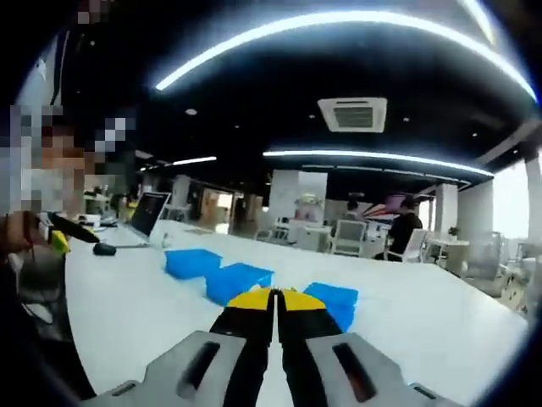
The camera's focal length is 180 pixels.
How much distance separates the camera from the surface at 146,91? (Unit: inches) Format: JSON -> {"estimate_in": 77.3}
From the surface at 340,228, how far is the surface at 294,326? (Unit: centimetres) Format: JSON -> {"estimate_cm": 255.6}
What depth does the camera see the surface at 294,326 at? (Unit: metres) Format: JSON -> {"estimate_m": 0.074}
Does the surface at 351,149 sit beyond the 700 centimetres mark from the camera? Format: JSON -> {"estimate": false}
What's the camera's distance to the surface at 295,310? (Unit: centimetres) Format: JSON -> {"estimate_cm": 8.8}
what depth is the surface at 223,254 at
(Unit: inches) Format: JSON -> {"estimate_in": 30.6}
